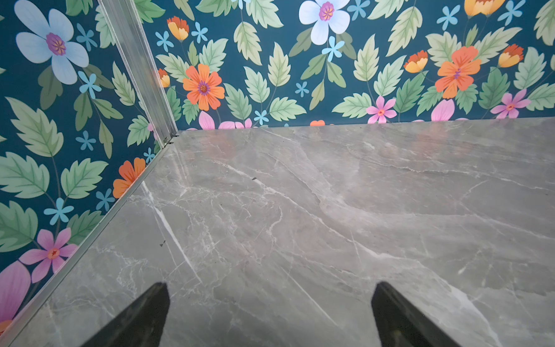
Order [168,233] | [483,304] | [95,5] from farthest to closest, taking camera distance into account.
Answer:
[95,5], [168,233], [483,304]

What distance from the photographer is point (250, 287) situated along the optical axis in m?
0.194

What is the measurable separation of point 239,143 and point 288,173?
131mm

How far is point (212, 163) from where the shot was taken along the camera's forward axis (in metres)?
0.356

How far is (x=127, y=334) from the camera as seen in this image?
63 millimetres

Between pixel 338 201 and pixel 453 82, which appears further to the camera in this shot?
pixel 453 82

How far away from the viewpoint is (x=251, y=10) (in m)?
0.366

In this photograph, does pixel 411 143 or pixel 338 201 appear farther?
pixel 411 143

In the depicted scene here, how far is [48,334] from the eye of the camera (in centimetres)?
17.2

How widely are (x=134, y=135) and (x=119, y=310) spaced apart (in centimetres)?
32.9

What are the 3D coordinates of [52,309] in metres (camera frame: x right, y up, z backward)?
(-0.209, -0.119, -0.188)

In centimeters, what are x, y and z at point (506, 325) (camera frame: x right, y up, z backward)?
(17.4, -10.7, -16.3)

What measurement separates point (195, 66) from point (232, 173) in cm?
23.9

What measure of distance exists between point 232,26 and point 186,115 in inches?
8.00

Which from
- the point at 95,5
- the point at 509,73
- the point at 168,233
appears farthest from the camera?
the point at 509,73

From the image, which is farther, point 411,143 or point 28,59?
point 411,143

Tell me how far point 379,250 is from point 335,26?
35.4 cm

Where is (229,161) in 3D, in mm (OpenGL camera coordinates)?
(-83, 18, -355)

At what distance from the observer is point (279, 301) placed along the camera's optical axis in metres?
0.184

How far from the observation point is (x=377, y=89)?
0.427 m

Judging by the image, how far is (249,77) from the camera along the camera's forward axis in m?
0.427

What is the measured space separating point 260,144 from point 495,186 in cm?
34.0

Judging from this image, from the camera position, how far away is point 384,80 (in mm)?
418
